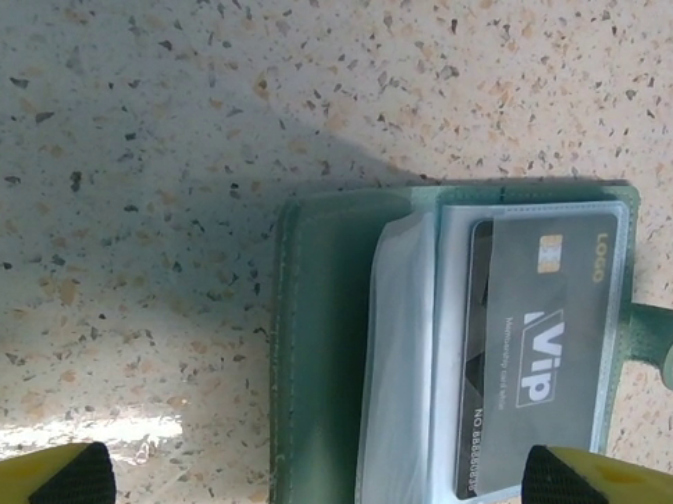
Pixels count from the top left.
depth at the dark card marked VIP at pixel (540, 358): 16.6 cm
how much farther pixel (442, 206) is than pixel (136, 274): 2.6 cm
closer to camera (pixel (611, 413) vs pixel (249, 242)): pixel (249, 242)
